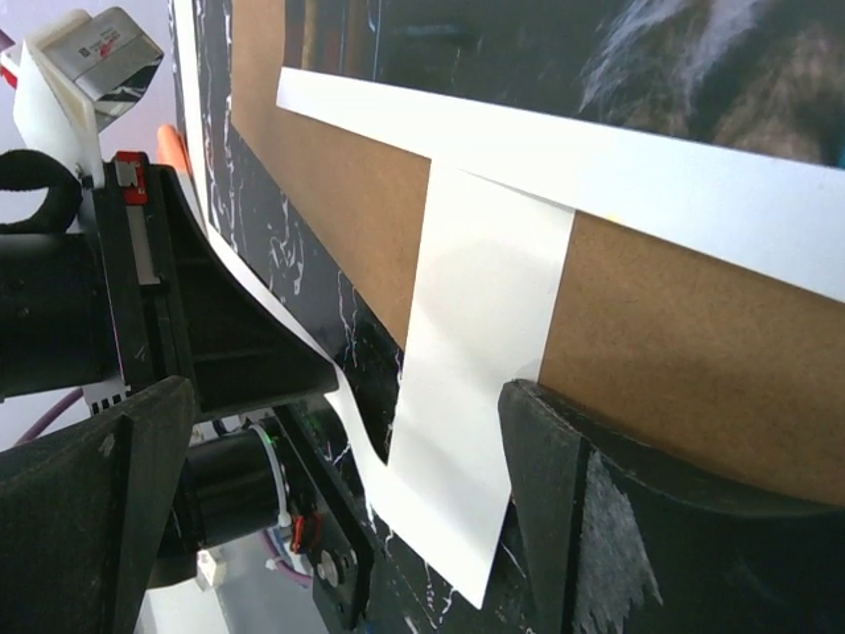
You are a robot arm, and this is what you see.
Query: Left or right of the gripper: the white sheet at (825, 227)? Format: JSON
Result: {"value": "right"}
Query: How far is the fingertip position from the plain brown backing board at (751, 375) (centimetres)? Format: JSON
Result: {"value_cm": 9.0}
